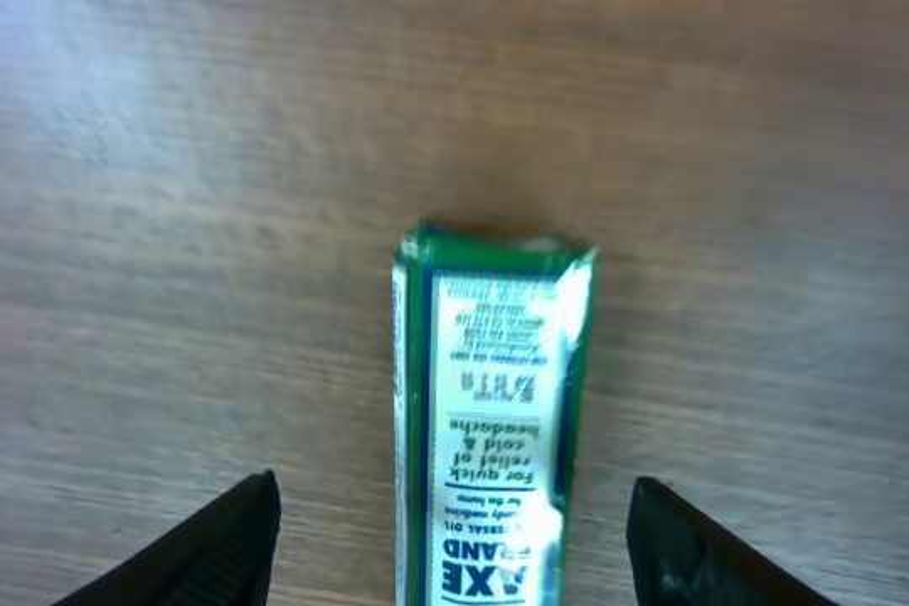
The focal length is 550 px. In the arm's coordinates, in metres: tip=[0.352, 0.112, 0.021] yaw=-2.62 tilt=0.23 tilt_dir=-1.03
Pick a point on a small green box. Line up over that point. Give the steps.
Small green box: at (490, 403)
Spot straight below the gripper: (451, 488)
Offset right in the image ≈ 0.007 m
Offset up in the image ≈ 0.017 m
Image right, in the arm's axes = (cos(yaw), sin(yaw)) = (cos(-2.62), sin(-2.62)) = (-0.867, -0.498)
Image up, in the arm's axes = (-sin(yaw), cos(yaw)) = (0.498, -0.867)
Move = offset right × image right + offset up × image up = 0.007 × (-0.867, -0.498) + 0.017 × (0.498, -0.867) = (0.002, -0.018) m
Goal = tip + move = (0.352, 0.112) + (0.002, -0.018) = (0.354, 0.094) m
Length of the move = √(0.002² + (-0.018)²) = 0.018 m
Lined up before moving (within 0.02 m)? 0.018 < 0.02, so yes
